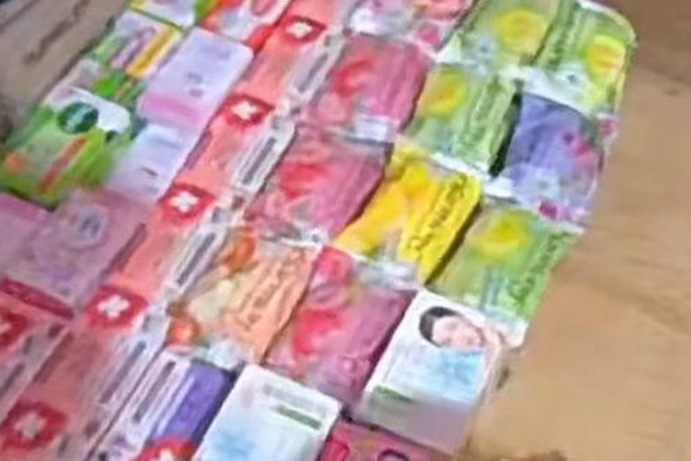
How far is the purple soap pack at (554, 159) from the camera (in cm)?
75.8
